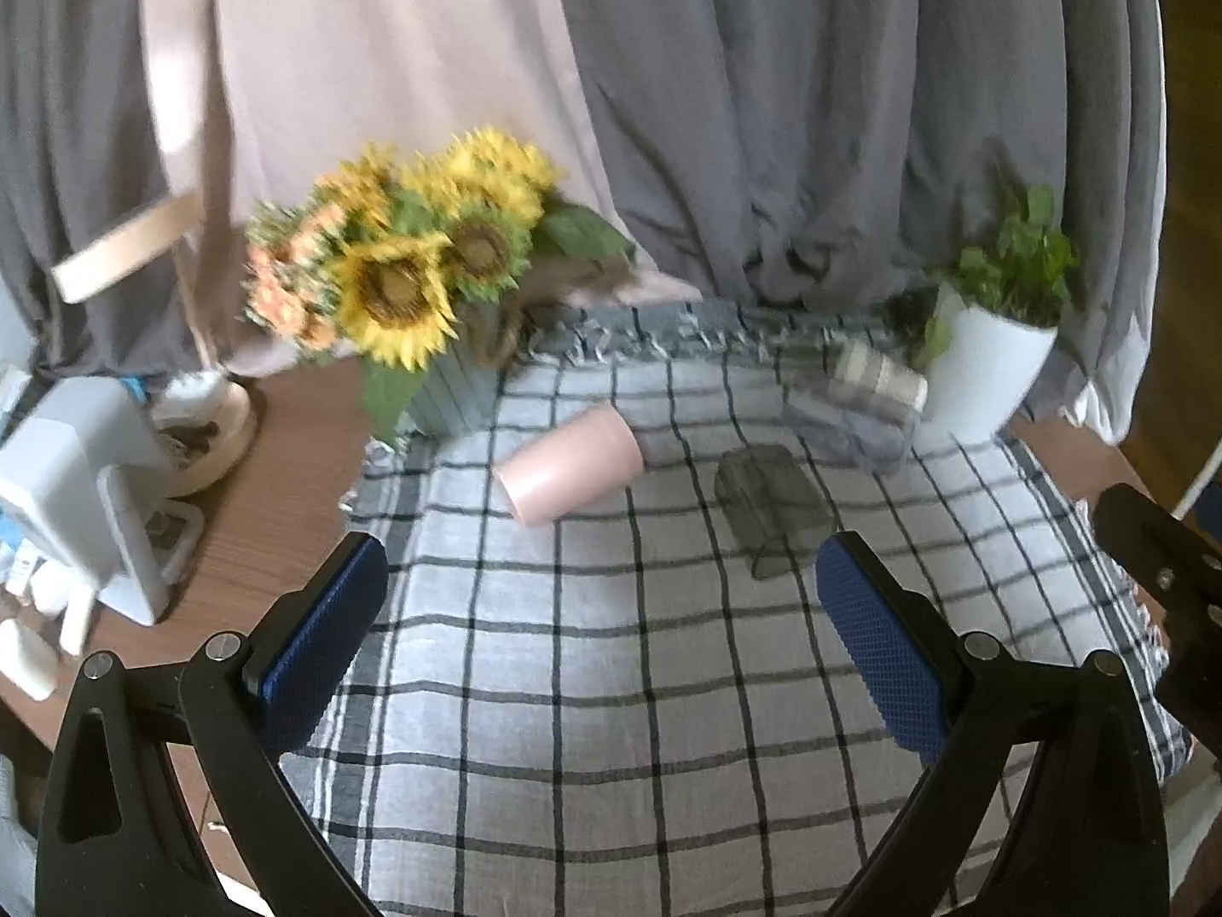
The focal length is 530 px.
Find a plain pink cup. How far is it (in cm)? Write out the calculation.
Location: (590, 456)
Endpoints: (507, 496), (632, 434)
Size in the image = sqrt((632 - 507)^2 + (496 - 434)^2) = 140 px
Real size ≈ 10.5 cm
Depth = focal length * real size / size in the image = 530 * 10.5 / 140 = 39.8 cm
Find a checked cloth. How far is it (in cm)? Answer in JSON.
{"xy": [581, 715], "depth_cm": 28.6}
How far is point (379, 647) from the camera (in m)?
0.319
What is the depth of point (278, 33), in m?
0.344
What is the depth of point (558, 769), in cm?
25.6
